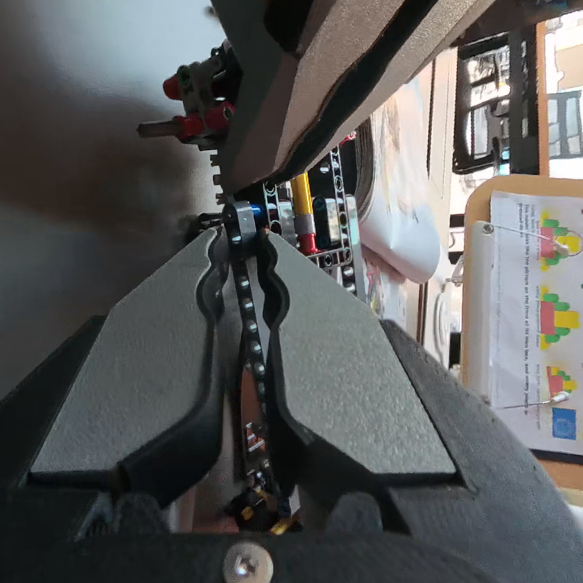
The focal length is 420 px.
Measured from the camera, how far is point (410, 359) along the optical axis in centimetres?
8.9

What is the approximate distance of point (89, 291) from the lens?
13.9 centimetres

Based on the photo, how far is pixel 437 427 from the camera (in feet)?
0.248

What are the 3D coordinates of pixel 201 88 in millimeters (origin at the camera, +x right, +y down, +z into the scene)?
(-31, -68, 138)

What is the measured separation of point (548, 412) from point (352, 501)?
51.0 cm

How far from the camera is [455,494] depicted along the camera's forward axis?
6.6cm

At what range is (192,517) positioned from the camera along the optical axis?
0.600 feet

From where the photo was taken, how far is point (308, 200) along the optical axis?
17.2 centimetres

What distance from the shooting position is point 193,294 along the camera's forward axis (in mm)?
100

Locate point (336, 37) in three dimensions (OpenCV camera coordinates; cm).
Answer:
(1.0, -6.2, 10.3)

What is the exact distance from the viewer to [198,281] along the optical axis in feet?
0.344

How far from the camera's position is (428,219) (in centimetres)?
45.7

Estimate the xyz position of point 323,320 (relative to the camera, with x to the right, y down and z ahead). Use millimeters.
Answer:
(7, 6, 97)
